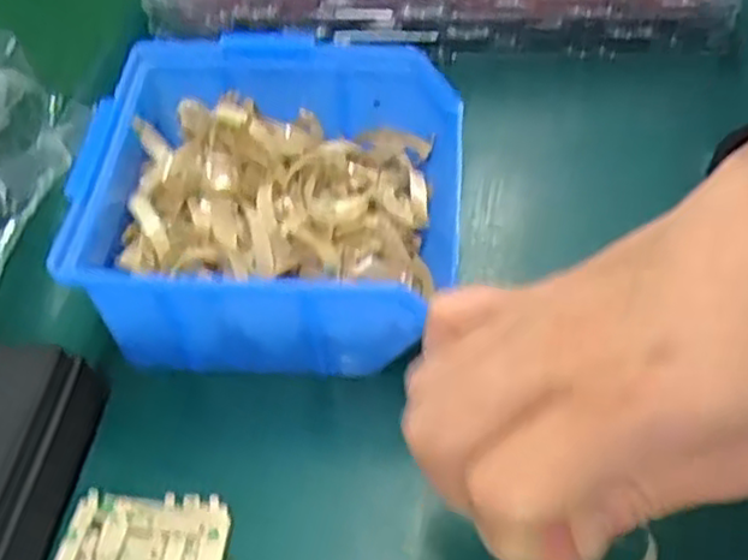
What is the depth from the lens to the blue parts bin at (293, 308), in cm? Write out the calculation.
Opposite edges: (54, 241), (460, 241)
True size across the view: about 15.7 cm
Size in pixels = 460 - 54 = 406 px
Focal length: about 810 px
Depth = focal length * true size / size in pixels = 810 * 15.7 / 406 = 31.3 cm
